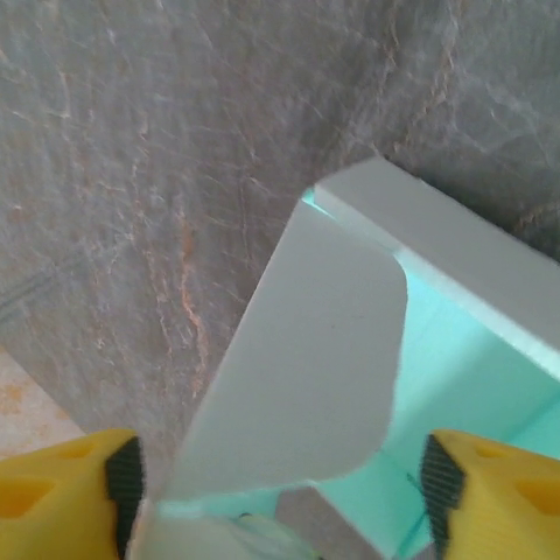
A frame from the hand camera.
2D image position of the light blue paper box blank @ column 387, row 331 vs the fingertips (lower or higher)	higher
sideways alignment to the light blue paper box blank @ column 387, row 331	2.8 cm right
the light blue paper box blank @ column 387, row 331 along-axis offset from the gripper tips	3.4 cm
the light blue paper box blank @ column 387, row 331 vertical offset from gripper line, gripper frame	0.6 cm up
